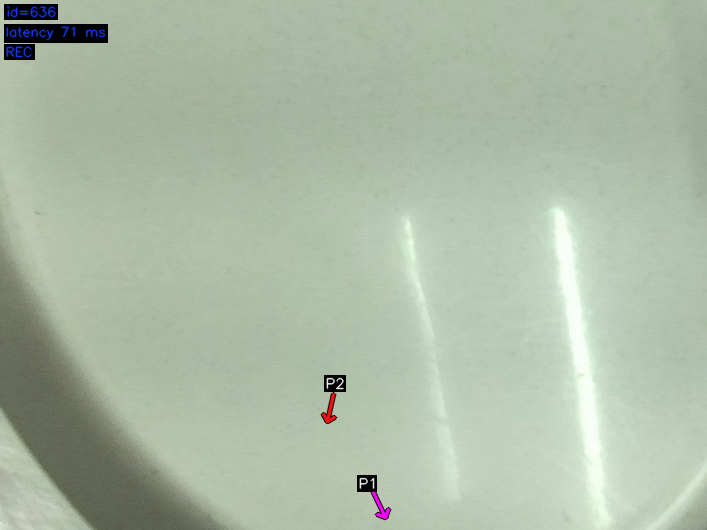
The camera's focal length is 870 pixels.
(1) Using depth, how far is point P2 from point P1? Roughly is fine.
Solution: 3 cm.
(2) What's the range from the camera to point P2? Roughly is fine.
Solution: 23 cm.
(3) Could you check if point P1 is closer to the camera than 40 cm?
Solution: Yes.
